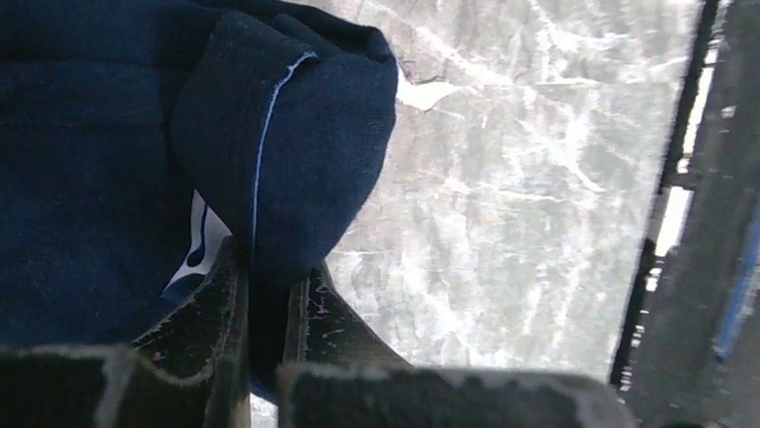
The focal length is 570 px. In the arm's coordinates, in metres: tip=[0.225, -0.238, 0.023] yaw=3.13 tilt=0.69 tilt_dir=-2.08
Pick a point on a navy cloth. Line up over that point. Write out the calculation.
Navy cloth: pixel (208, 93)
Where the gripper would land: (261, 230)
Offset right in the image ≈ -0.022 m
Offset up in the image ≈ 0.046 m
Image right, in the arm's axes = (cos(yaw), sin(yaw)) = (cos(3.13), sin(3.13)) = (-1.000, 0.012)
Image up, in the arm's axes = (-sin(yaw), cos(yaw)) = (-0.012, -1.000)
Move = offset right · image right + offset up · image up = -0.022 · (-1.000, 0.012) + 0.046 · (-0.012, -1.000) = (0.021, -0.046) m
Goal = tip + move = (0.225, -0.238) + (0.021, -0.046) = (0.246, -0.284) m
Length of the move = √(0.021² + (-0.046)²) = 0.051 m
Lined up to begin with (within 0.02 m)? 0.051 ≥ 0.02, so no
